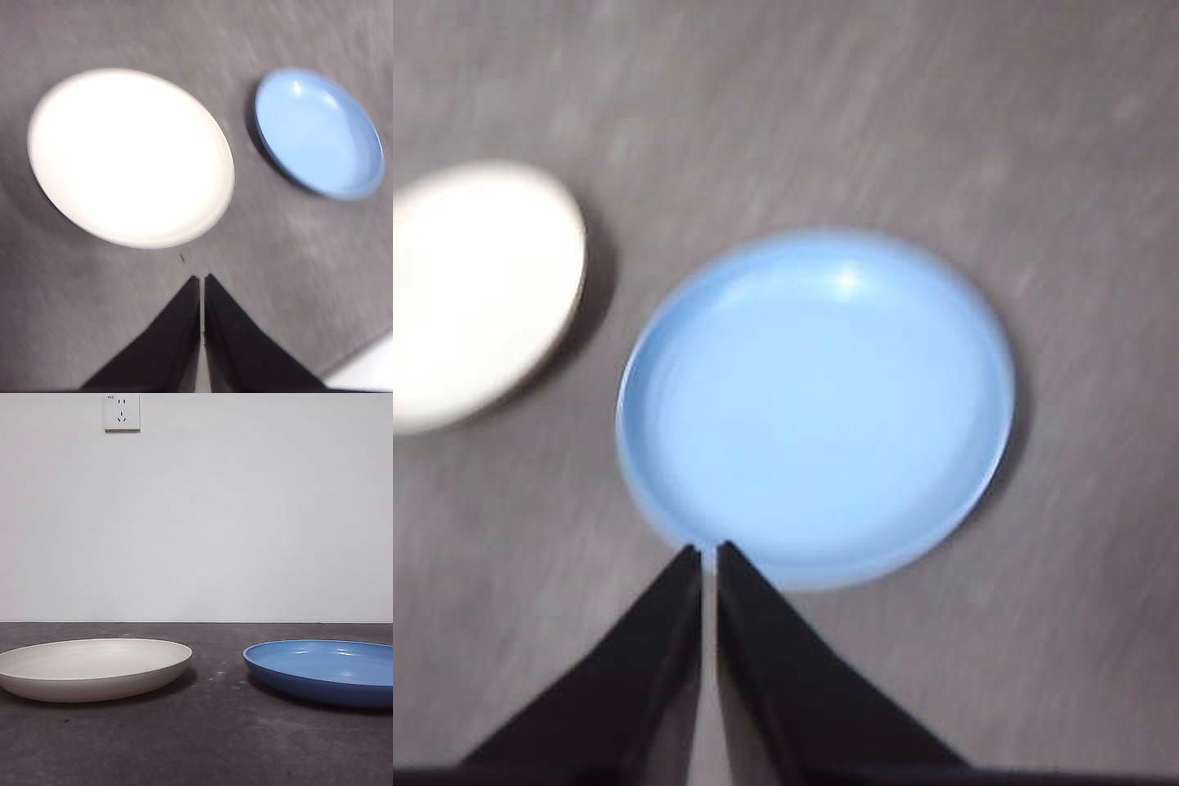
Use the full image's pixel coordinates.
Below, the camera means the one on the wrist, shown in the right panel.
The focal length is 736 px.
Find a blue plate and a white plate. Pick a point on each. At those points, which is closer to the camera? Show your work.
Blue plate: pixel (818, 402), depth ≈ 39.9 cm
White plate: pixel (446, 293), depth ≈ 50.2 cm
Compare the depths: 39.9 < 50.2
Closer: blue plate
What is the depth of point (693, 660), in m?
0.104
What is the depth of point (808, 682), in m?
0.079
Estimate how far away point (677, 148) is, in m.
0.518
